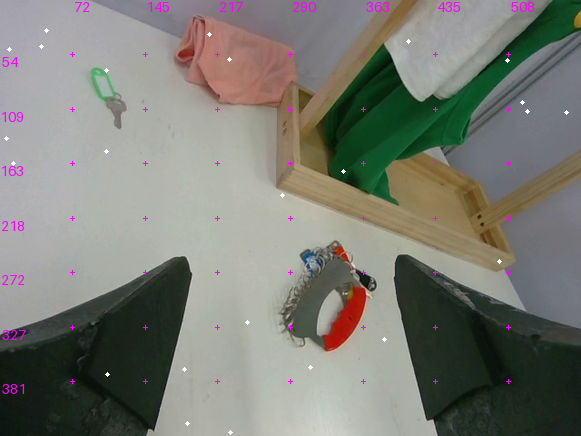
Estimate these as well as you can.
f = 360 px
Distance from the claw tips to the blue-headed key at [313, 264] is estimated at 0.358 meters.
